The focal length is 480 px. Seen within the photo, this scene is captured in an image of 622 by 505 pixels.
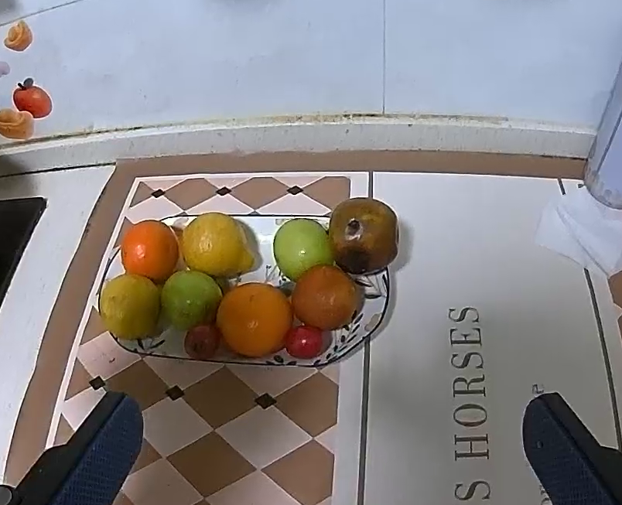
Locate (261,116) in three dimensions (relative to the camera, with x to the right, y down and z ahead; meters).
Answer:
(-0.060, -0.161, 0.550)

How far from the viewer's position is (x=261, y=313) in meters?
0.380

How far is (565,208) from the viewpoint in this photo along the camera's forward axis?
0.474 m

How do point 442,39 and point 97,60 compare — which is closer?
point 442,39

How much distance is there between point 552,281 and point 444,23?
28.1cm

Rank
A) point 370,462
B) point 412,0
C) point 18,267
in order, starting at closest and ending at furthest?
1. point 370,462
2. point 412,0
3. point 18,267

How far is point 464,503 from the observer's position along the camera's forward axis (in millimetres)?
324

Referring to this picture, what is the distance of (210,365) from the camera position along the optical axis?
1.377 ft

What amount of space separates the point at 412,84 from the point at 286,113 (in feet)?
0.491

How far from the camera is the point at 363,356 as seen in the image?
411mm

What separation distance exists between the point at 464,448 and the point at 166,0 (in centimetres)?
50.4

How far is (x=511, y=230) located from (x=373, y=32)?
0.828ft

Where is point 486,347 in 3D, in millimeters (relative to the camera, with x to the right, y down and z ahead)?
(156, 85, 401)

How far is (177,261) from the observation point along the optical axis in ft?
1.491

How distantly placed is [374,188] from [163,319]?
266 millimetres

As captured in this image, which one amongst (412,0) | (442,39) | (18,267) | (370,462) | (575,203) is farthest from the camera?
(18,267)

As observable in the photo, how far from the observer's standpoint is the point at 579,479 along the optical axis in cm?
7.7

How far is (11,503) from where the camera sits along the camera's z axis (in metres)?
0.066

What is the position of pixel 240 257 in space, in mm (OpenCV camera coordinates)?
(-65, 5, 436)

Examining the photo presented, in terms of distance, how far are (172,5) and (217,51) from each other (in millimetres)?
73

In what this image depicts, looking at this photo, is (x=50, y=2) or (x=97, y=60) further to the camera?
(x=97, y=60)

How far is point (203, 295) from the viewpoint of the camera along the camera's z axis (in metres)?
0.401

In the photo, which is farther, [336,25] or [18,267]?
[18,267]
